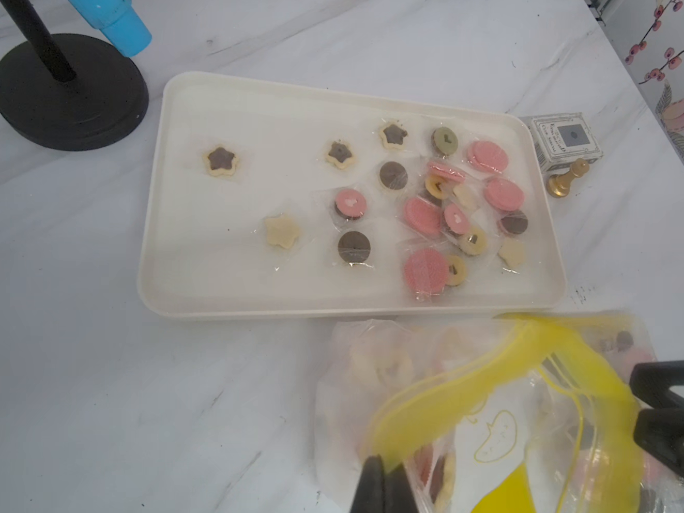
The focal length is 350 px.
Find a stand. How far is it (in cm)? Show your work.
Position in the image: (69, 94)
Endpoints: (12, 126), (74, 34)
Size in pixels = √((74 − 12)² + (126 − 34)²) = 111 px
Physical size ≈ 10.0 cm
Distance from the camera = focal length × physical size / size in pixels = 350 × 10.0 / 111 = 31.5 cm
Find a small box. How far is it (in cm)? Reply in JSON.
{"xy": [567, 139], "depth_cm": 43.7}
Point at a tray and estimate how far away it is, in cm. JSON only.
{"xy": [226, 258], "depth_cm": 30.1}
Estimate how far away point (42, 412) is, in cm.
24.2
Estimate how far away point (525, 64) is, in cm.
49.2
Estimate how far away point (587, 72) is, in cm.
52.1
